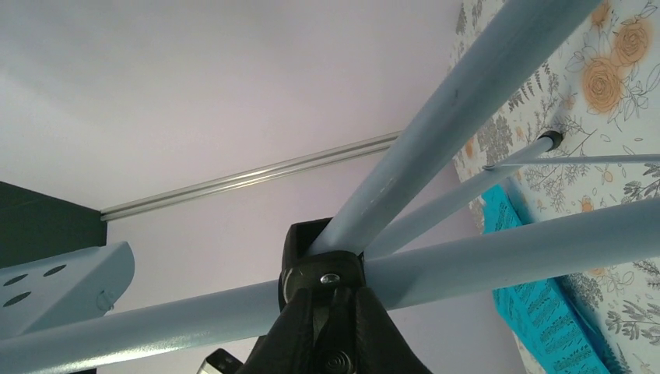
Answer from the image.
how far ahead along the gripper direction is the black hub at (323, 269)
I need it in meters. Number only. 0.006
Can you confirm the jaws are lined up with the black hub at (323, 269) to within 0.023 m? yep
